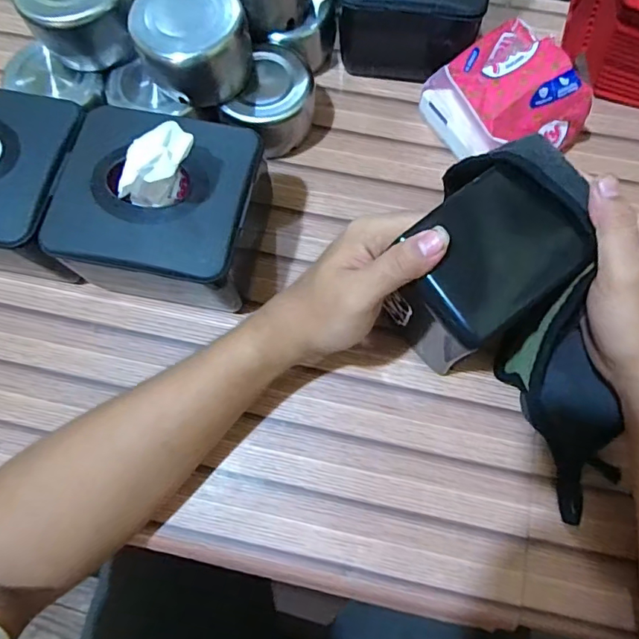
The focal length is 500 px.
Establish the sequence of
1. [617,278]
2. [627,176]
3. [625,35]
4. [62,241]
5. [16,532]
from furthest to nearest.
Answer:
[627,176] → [625,35] → [62,241] → [16,532] → [617,278]

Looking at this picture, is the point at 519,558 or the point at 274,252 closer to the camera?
the point at 519,558

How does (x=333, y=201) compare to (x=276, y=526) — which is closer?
(x=276, y=526)

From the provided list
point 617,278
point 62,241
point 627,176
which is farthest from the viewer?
point 627,176

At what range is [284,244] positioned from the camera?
0.414 m

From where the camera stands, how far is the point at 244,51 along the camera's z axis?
1.248 ft

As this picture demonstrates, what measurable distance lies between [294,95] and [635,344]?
30.0cm

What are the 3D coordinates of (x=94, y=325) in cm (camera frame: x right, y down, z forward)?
(-17.5, 0.4, 40.5)

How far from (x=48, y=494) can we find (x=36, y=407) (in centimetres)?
10.6

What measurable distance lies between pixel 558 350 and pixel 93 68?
0.418m

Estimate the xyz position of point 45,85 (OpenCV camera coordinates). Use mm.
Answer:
(-219, -190, 414)

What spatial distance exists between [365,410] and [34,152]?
0.291m

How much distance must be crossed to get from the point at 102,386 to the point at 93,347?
32mm

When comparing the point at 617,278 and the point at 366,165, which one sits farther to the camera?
the point at 366,165

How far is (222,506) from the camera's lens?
36.4 cm

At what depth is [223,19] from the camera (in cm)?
36.4

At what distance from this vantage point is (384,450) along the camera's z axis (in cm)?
36.7

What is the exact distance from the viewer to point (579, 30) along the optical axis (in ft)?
1.247

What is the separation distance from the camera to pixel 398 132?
17.35 inches

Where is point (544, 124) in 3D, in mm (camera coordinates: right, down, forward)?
(176, -153, 378)

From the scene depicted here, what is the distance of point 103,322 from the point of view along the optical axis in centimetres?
40.7

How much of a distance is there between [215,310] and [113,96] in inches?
7.30

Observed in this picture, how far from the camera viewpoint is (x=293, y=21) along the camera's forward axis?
40.8 cm
